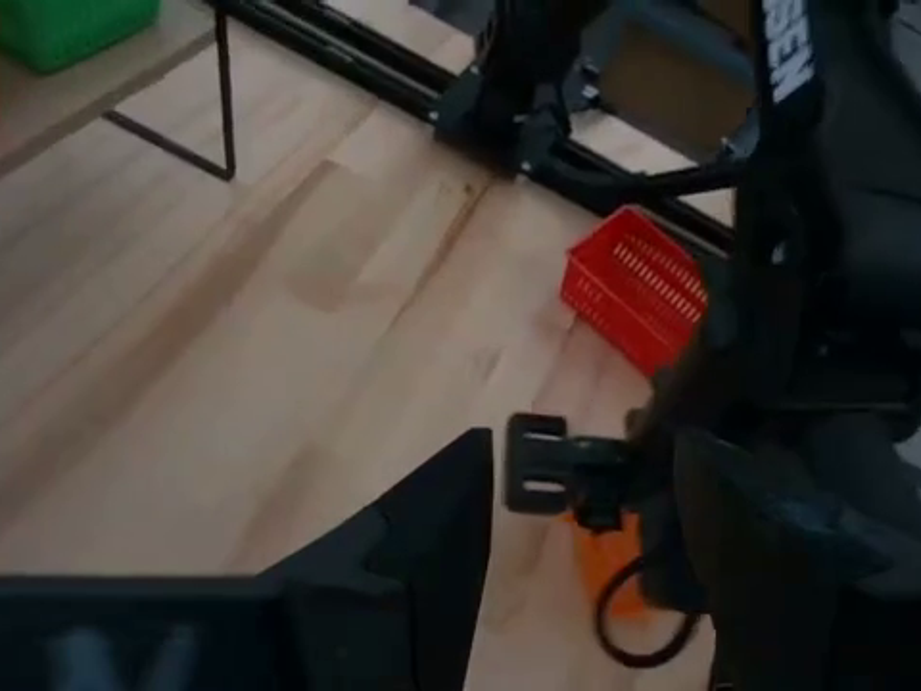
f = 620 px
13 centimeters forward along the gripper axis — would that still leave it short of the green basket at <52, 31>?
Yes.
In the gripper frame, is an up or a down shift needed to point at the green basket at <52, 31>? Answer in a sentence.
For pointing at the green basket at <52, 31>, the required vertical shift in the tool frame is up.
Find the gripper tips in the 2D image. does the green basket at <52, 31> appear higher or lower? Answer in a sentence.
In the 2D image, the green basket at <52, 31> appears higher than the gripper tips.
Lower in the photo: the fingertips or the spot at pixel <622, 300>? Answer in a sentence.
The fingertips are lower in the photo.
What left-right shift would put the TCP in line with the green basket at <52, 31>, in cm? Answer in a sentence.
Centering the tool tip on the green basket at <52, 31> calls for a sideways translation of 27.1 centimeters to the left.
